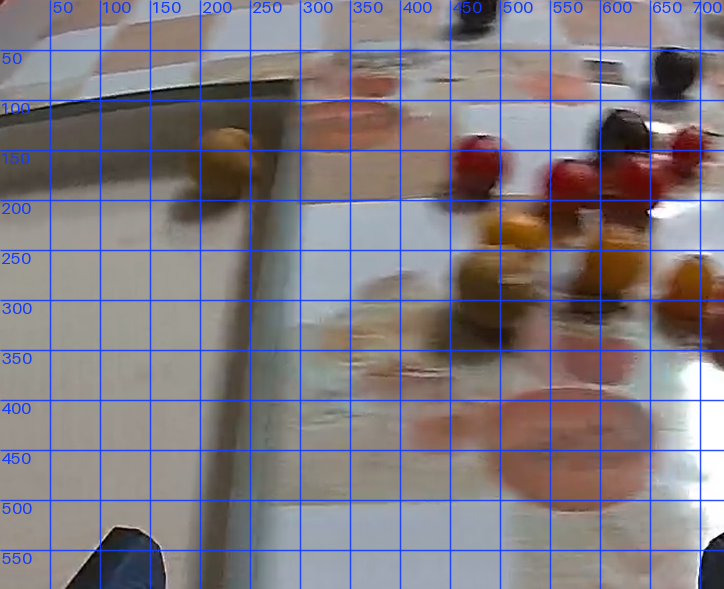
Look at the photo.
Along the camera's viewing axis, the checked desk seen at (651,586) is 15.5 cm out.
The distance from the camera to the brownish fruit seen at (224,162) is 25.5 cm.
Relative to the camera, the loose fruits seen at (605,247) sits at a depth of 21.3 cm.
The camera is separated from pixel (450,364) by 20.8 cm.
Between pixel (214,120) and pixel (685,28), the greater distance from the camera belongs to pixel (685,28).
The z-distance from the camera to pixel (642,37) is 34.4 cm.
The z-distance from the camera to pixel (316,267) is 24.0 cm.
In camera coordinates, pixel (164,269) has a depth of 24.0 cm.
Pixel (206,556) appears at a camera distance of 16.5 cm.
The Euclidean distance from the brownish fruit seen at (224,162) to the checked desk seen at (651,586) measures 20.2 cm.
